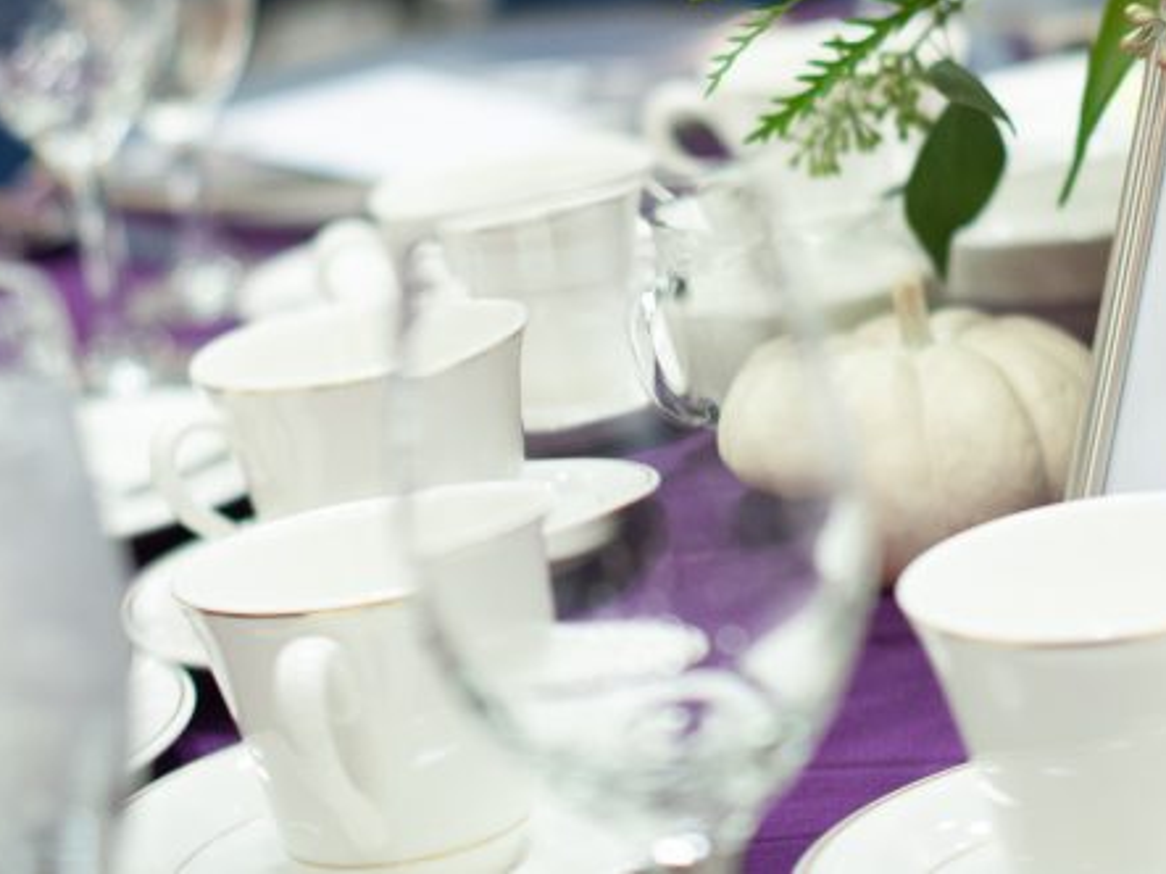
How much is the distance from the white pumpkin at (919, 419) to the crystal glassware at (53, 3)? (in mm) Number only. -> 454
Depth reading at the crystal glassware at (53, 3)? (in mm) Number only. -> 1559
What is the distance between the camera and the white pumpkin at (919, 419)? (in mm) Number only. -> 1201
